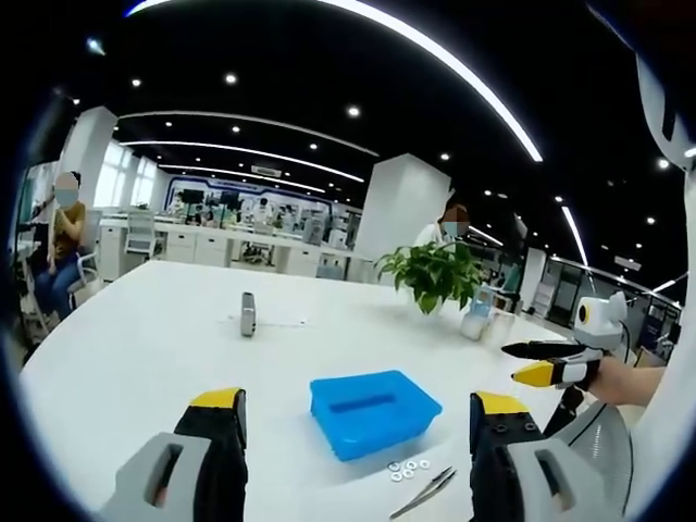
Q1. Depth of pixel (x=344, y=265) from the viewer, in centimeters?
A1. 391.4cm

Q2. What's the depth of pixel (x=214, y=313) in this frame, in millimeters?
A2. 507mm

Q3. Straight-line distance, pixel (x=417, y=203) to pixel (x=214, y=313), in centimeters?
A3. 317.4cm

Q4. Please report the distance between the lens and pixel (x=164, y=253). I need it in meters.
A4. 1.861m

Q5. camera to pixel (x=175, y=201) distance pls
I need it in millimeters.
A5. 3564mm

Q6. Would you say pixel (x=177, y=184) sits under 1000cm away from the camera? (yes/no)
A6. Yes

